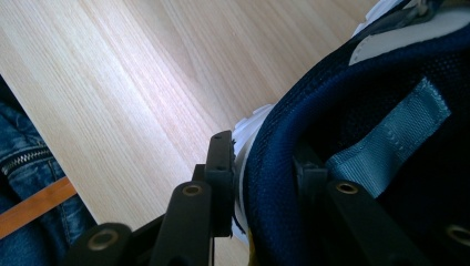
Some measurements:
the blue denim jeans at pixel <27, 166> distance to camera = 7.9 inches
